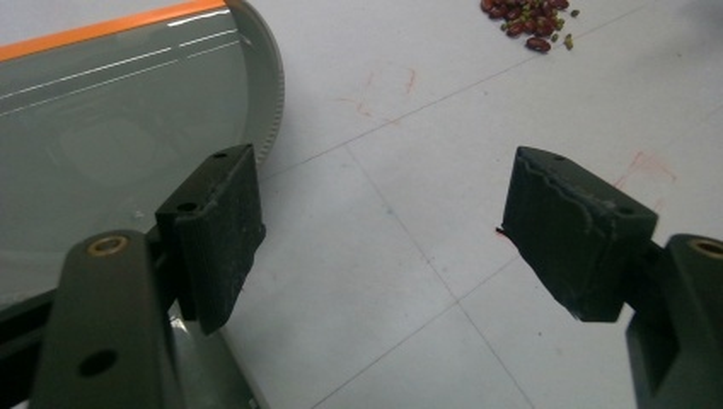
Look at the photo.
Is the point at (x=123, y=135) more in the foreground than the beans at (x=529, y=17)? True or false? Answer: true
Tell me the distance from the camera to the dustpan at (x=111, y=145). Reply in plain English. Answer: Close to 16.7 centimeters.
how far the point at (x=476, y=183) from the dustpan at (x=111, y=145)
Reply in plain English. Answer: Around 17.4 centimeters, point to point.
